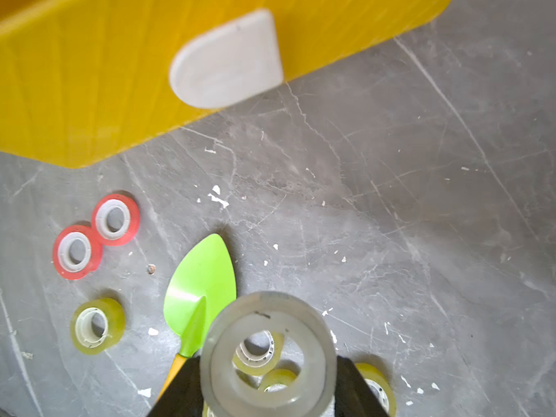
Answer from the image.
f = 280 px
Hey, quick question: would the smaller stored roll at (73, 269) be too wide for the gripper if the fingers open to 1 in? Answer yes or no.
Answer:
yes
The bright green plastic trowel is the destination. Which way should the yellow roll at (89, 342) be pushed: left or right?
Answer:
right
Using the smaller stored roll at (73, 269) as the anchor, which vertical direction in the image is the yellow roll at (89, 342)? Answer up or down.
Answer:
down
In the wrist camera's frame, what's the left/right, up/down and forward/back translation from the bright green plastic trowel at (202, 288) to the smaller stored roll at (73, 269)? I need it in inches.
Answer:
left 6 in, up 1 in, forward 1 in
